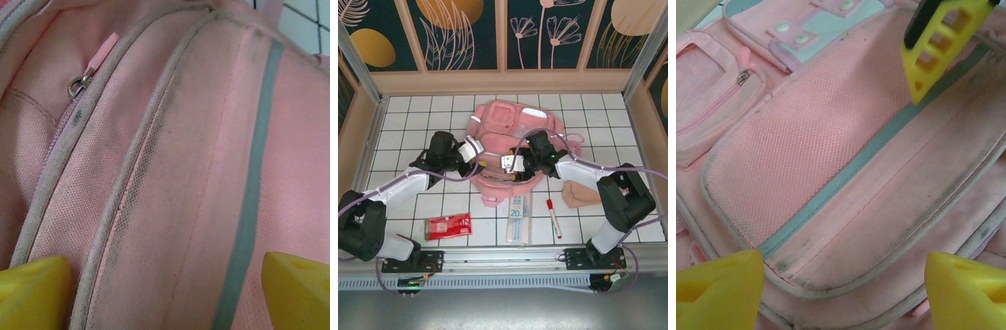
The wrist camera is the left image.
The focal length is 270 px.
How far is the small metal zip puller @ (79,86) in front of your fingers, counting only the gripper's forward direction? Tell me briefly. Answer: Close to 2.2 inches.
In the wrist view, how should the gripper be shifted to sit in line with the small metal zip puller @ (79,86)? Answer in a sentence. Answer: Adjust 1.5 inches to the left and 2.0 inches up.
